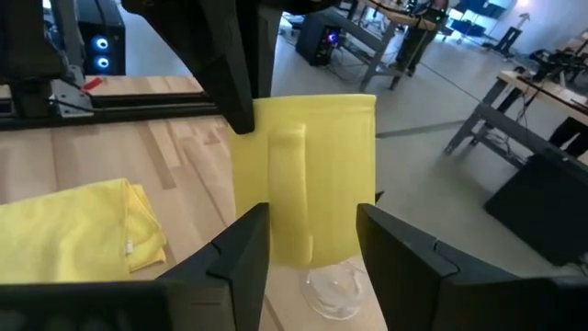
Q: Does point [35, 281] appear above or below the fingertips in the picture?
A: below
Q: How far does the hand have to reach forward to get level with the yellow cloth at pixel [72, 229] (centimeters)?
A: 24.9 centimeters
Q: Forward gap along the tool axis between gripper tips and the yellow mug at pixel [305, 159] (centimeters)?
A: 3.0 centimeters
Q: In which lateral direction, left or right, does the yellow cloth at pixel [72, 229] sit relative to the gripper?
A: left
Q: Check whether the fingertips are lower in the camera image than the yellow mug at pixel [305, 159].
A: yes
